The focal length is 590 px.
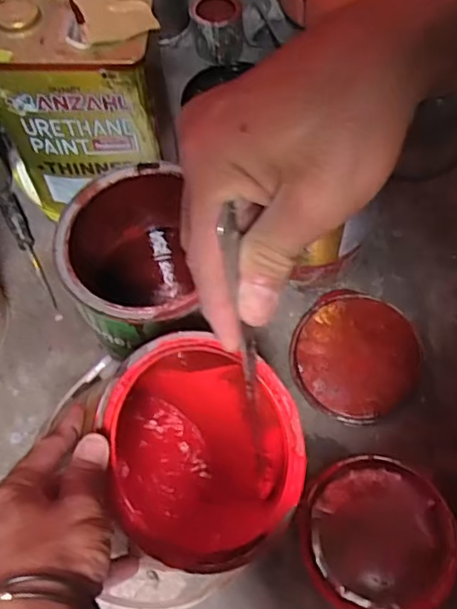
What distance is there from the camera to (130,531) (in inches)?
14.40

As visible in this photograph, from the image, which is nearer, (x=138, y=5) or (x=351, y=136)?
(x=351, y=136)

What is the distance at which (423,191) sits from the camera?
2.482 feet

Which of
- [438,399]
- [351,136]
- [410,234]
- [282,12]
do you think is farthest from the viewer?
[282,12]

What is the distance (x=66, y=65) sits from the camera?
52.3 centimetres

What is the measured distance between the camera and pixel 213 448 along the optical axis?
0.57 metres

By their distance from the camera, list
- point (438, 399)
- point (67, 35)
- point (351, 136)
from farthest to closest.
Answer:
point (438, 399) → point (67, 35) → point (351, 136)

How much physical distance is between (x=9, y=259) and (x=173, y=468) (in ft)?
1.10

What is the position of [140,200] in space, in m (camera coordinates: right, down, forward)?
(-0.085, -0.102, 0.577)

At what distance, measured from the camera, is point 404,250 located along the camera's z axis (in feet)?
2.36

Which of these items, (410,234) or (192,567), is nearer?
(192,567)

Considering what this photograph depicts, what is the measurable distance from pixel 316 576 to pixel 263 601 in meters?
0.06

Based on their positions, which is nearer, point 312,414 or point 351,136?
point 351,136

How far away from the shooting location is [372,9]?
228 mm

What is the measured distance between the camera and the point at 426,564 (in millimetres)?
561

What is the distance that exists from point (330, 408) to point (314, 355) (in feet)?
0.20

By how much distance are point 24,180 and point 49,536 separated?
491 mm

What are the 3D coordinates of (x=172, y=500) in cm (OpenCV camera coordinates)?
(-5.2, 18.4, 56.0)

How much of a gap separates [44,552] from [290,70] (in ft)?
0.78

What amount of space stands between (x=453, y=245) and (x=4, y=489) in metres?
0.59

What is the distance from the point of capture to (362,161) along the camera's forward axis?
0.766 feet

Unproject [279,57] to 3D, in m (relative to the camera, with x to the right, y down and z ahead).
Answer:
(0.021, -0.102, 0.243)

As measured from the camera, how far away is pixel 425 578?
555 millimetres
